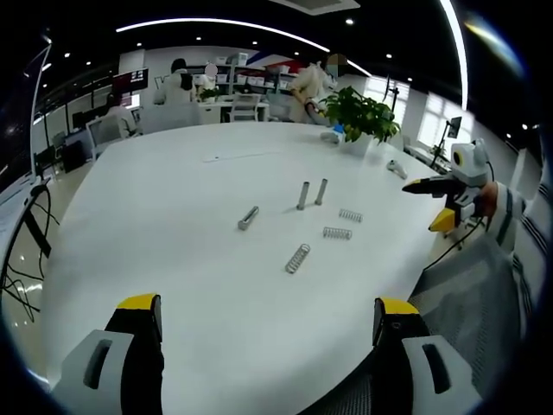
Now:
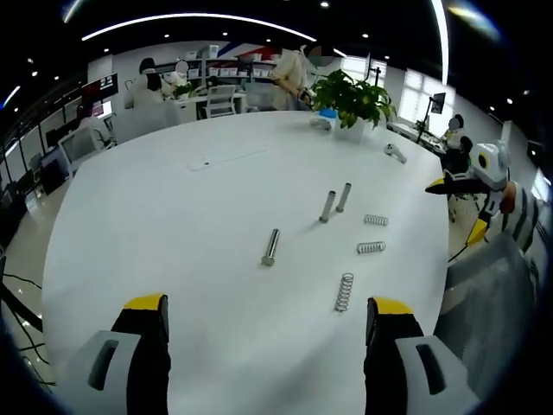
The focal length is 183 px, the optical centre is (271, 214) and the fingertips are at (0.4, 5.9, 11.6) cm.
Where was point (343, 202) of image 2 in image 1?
[321, 196]
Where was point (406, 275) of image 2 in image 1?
[367, 261]
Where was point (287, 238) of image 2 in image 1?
[264, 215]
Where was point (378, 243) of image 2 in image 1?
[344, 230]
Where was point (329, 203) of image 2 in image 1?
[304, 192]
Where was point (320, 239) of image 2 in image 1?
[292, 221]
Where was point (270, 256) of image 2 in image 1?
[246, 222]
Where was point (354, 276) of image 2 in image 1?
[311, 247]
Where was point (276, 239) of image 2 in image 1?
[255, 213]
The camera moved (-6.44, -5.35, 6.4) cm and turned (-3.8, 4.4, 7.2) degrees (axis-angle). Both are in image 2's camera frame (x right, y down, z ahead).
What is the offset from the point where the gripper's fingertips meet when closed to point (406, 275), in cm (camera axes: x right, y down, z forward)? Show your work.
In image 1: (367, 261)
Lens distortion: too large to triangulate
Depth: about 22.2 cm
Right of the camera: about 21.6 cm
Down from the camera: about 9.7 cm
From the fingertips = (right, down, depth) - fingertips = (21.6, 9.7, 22.2) - (0.4, 5.9, 11.6) = (21.2, 3.8, 10.6) cm
Between the fingers? no
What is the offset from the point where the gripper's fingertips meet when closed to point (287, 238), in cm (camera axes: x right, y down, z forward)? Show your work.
In image 1: (264, 215)
Lens distortion: small
Corrected for the turn = (264, 215) rotated by (3.8, -4.4, -7.2) degrees = (249, 205)
Parallax in x = 249 - 287 = -38 px
Pixels from centre = 249 - 271 = -22 px
Depth = (focal length * move right - pixels from centre * move ahead) / parallax = (183 * (-6.44) - (-22) * 6.4) / (-38) = (-1178.52 - (-140.8)) / (-38) = -1037.72 / (-38) = 27.3 cm
Right of the camera = (x - centre x) * depth / focal length = (287 - 271) * 27.3 / 183 = 2.4 cm
Down from the camera = (y - centre y) * depth / focal length = (238 - 214) * 27.3 / 183 = 3.6 cm
From the fingertips = (right, down, depth) - fingertips = (2.4, 3.6, 27.3) - (0.4, 5.9, 11.6) = (2.0, -2.3, 15.7) cm
Between the fingers? no
